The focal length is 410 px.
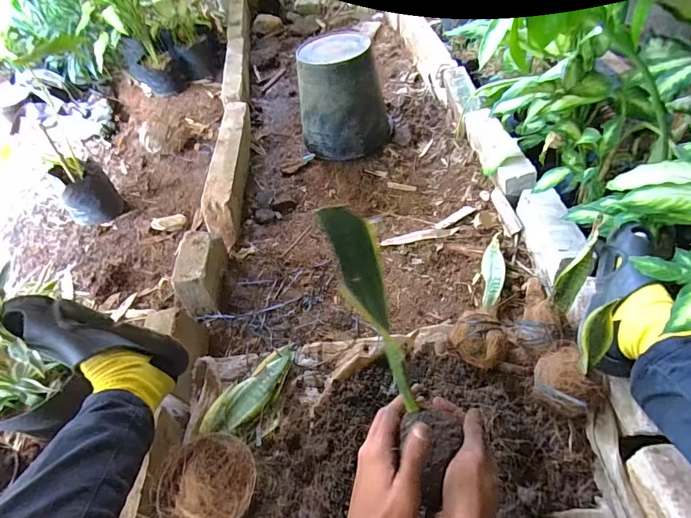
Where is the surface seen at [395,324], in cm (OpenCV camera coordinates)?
(11.7, 15.5, 95.8)

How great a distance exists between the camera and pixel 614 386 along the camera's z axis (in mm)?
696

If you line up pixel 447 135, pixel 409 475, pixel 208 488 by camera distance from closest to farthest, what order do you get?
pixel 409 475
pixel 208 488
pixel 447 135

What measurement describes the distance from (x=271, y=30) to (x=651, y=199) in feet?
6.959

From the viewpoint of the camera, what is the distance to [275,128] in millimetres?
1574

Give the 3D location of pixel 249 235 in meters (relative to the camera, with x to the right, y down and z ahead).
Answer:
(-0.279, -0.070, 1.190)

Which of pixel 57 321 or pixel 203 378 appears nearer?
pixel 57 321

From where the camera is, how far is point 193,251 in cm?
96.0

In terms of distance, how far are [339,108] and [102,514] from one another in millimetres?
1157

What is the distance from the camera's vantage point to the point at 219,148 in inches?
49.41

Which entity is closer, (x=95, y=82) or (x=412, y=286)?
(x=412, y=286)

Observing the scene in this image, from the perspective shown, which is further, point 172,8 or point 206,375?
point 172,8

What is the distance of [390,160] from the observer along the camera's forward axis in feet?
4.586

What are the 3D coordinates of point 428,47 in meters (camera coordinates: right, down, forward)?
(0.351, -0.897, 1.727)

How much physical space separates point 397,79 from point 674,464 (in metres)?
1.608

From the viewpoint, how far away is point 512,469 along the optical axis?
0.668 m

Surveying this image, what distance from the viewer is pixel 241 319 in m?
0.984

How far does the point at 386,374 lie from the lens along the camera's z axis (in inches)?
33.82

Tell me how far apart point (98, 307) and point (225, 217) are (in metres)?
0.390

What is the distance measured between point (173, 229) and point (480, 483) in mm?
1123

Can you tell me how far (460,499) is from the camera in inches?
13.40

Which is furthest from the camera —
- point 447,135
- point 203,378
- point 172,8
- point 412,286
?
point 172,8

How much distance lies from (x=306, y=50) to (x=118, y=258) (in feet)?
2.820
